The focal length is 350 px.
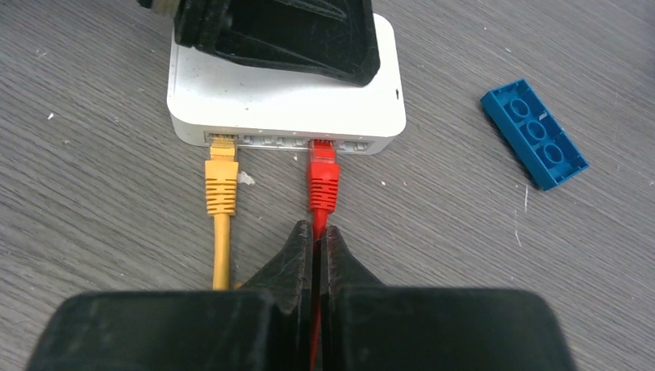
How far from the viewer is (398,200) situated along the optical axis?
0.173m

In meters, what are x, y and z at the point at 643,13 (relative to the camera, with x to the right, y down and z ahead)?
(0.288, -0.157, 0.322)

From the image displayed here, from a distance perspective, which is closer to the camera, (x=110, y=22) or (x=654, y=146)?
(x=110, y=22)

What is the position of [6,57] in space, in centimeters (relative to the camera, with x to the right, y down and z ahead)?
(-13.8, -5.5, 14.8)

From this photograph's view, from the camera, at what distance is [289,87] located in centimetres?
15.3

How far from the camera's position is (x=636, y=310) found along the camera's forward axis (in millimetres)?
186

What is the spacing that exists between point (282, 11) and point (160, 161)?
3.13 inches

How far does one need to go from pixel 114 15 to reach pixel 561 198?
0.262 m

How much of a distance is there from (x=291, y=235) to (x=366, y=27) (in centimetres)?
9.0

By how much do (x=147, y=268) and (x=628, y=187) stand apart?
0.280m

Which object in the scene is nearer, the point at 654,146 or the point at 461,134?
the point at 461,134

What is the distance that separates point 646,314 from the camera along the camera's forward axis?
188mm

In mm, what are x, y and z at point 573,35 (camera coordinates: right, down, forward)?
(195, -118, 276)

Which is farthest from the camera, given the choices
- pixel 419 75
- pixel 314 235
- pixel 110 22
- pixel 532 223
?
pixel 419 75

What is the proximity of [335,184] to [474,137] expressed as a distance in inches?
3.97

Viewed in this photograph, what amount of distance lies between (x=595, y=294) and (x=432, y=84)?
0.146 m

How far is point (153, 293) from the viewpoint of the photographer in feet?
0.114

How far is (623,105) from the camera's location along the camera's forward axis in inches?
10.17

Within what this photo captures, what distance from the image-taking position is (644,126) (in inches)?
10.04

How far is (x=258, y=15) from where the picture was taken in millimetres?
124

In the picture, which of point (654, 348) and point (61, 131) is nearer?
point (61, 131)

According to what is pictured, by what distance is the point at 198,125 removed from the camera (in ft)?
0.456

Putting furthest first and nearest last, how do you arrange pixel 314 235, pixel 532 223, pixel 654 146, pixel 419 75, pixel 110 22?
pixel 654 146, pixel 419 75, pixel 532 223, pixel 110 22, pixel 314 235
